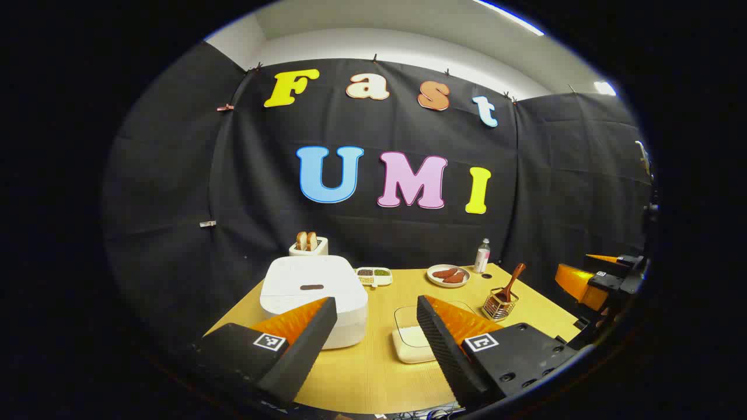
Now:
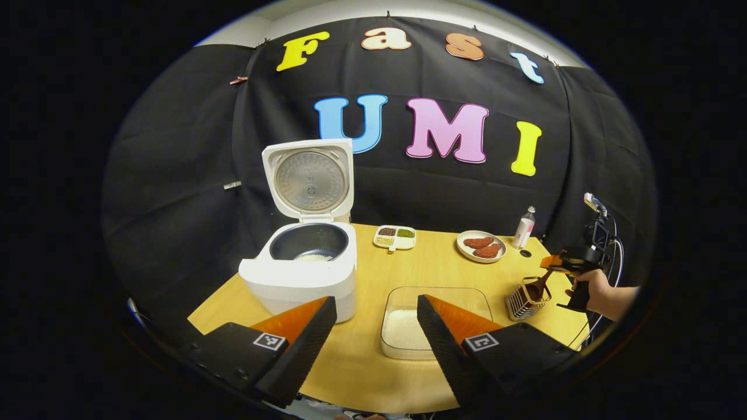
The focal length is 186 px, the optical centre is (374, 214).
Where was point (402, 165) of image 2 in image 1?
[374, 214]
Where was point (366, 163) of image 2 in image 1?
[341, 212]
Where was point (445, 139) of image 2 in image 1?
[411, 190]
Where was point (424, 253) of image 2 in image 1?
[401, 286]
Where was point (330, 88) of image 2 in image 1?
[313, 136]
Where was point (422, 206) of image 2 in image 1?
[392, 248]
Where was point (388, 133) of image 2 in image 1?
[362, 185]
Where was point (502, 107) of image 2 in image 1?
[459, 155]
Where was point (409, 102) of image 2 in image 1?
[382, 156]
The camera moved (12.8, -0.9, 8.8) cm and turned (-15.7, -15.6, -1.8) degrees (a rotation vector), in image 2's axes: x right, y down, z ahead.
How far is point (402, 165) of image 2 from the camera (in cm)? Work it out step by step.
In image 1: (374, 214)
Lens distortion: too large to triangulate
Depth by eye ~ 78.4 cm
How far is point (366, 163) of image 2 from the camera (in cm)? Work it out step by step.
In image 1: (341, 212)
Lens distortion: too large to triangulate
Depth by eye ~ 81.1 cm
